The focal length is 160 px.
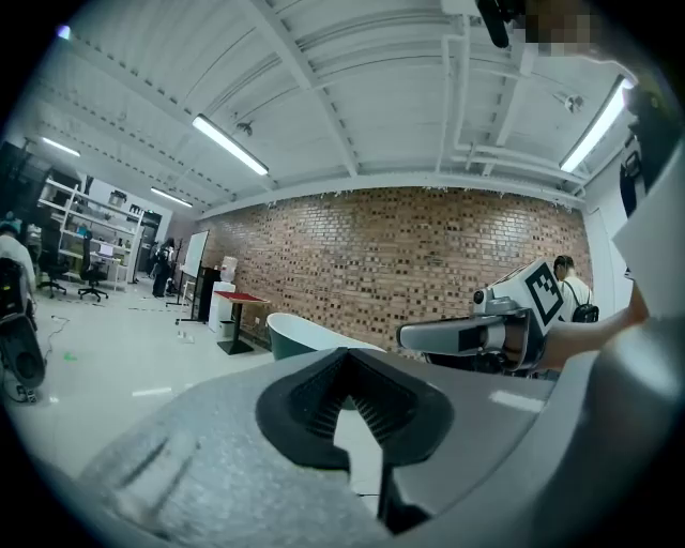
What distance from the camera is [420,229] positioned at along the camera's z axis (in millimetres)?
1701

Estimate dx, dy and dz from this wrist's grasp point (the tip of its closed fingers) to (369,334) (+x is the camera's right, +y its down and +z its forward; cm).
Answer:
(27.2, 66.3, 158.6)

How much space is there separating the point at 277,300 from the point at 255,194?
2.384 metres

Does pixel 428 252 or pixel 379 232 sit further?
pixel 379 232

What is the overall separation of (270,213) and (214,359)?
7.809 ft

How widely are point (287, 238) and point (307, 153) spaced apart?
4.283 feet

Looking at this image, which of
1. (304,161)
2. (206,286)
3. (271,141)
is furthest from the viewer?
(206,286)

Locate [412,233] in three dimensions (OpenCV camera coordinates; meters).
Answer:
(0.769, -0.401, 1.723)

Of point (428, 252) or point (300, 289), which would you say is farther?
point (300, 289)

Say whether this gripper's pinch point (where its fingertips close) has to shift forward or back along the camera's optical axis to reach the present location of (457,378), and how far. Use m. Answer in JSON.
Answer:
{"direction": "back", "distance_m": 0.056}

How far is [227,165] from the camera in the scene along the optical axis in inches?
90.00

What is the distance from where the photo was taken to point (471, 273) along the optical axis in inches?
55.96

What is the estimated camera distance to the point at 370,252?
1.862 meters

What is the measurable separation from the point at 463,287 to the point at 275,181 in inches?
136.22

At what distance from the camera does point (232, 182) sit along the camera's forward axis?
2.840m

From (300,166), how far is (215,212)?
3.094m

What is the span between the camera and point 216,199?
3579 millimetres

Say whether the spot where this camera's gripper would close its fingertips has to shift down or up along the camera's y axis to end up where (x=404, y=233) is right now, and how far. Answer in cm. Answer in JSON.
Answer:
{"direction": "up", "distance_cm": 45.9}

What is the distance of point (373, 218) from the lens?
6.321 feet

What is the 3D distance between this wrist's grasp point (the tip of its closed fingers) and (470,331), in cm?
10.6

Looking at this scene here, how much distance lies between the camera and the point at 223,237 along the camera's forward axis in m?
3.162

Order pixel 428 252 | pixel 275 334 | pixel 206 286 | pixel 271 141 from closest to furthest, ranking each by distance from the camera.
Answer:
pixel 275 334 < pixel 428 252 < pixel 271 141 < pixel 206 286

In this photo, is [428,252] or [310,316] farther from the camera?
[310,316]

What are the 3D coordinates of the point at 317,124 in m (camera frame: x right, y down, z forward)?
(-0.321, -1.729, 1.538)

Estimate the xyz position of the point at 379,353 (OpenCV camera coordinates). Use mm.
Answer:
(23, 56, 99)

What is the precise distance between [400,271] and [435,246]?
18.20 inches

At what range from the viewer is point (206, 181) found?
266.3 cm
